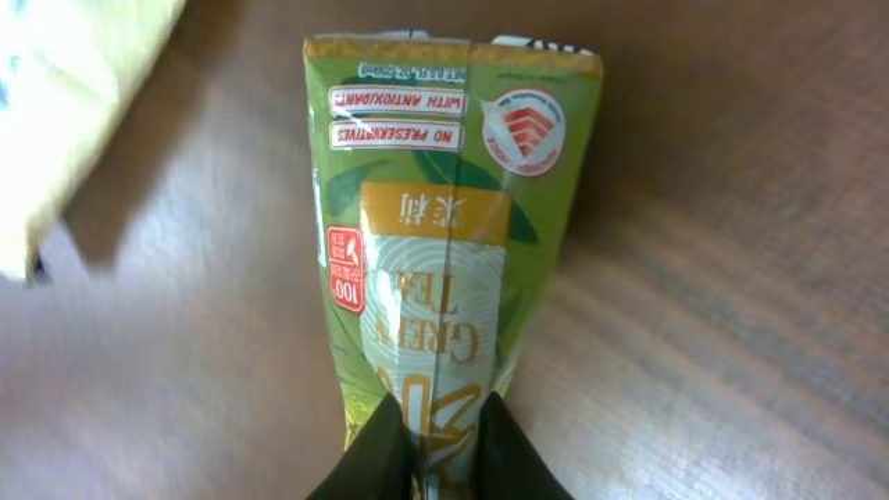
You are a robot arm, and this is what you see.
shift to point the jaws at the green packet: 0 cm right / 6 cm up
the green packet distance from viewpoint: 7 cm
